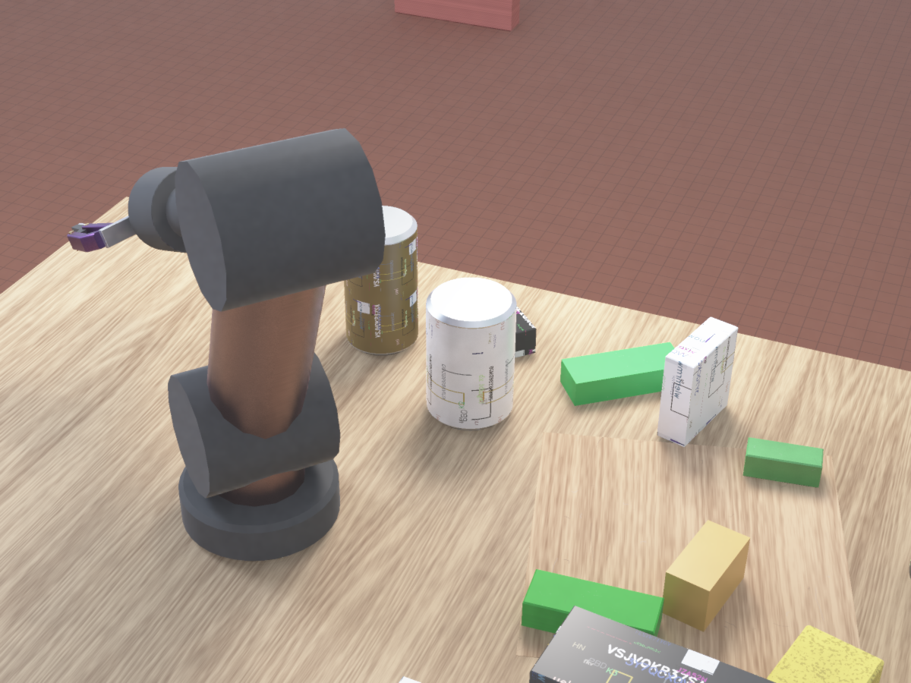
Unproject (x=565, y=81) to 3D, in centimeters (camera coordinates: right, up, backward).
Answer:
(25.6, 60.7, -330.5)

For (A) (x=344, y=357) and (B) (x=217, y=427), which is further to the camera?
(A) (x=344, y=357)

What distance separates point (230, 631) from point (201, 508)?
0.336 feet

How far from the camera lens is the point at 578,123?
311.9 cm

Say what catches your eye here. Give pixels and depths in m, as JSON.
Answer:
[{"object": "block", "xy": [705, 575], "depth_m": 0.988}]

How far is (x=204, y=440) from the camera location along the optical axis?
990 millimetres

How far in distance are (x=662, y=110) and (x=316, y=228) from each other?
2.453 m

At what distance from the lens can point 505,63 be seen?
3391mm

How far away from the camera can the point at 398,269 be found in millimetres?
1228

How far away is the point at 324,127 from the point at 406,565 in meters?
2.153

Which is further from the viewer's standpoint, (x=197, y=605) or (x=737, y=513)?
(x=737, y=513)

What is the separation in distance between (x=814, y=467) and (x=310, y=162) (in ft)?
1.666

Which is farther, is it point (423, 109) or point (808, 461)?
point (423, 109)

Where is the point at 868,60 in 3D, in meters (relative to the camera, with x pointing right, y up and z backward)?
(0.997, 0.680, -3.421)

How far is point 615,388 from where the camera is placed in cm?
121.9

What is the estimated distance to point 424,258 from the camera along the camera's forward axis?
8.638 feet

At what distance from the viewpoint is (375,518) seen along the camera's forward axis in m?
1.095

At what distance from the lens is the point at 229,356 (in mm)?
935
